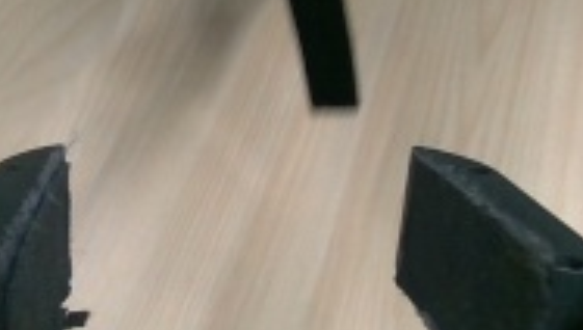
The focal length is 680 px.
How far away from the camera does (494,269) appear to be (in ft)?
0.278

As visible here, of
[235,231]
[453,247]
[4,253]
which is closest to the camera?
[4,253]

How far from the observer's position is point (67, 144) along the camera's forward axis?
26.7cm

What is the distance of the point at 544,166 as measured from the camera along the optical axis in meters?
0.279

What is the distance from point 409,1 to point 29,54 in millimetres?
180

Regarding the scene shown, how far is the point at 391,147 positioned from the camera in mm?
279

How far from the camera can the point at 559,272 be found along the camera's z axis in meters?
0.075

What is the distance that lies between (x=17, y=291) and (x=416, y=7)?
286 millimetres

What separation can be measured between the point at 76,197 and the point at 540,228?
204 millimetres

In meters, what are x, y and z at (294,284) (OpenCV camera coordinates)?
(0.000, 0.042, 0.240)

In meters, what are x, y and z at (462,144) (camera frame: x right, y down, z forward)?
(0.066, -0.008, 0.282)

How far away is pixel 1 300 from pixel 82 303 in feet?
0.551

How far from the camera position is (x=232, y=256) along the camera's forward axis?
0.244 metres

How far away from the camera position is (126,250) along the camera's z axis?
242mm

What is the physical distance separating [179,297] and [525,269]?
17.0 cm

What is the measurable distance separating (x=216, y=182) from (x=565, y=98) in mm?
150

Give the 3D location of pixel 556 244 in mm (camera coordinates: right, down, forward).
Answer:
(28, 9, 79)

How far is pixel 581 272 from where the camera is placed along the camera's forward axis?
7.5 centimetres

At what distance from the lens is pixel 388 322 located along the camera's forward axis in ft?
0.770

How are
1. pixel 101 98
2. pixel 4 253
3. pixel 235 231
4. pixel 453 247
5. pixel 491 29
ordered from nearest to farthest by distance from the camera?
1. pixel 4 253
2. pixel 453 247
3. pixel 235 231
4. pixel 101 98
5. pixel 491 29

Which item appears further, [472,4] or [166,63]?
[472,4]

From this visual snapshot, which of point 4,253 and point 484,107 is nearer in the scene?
point 4,253

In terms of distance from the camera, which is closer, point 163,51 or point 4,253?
point 4,253
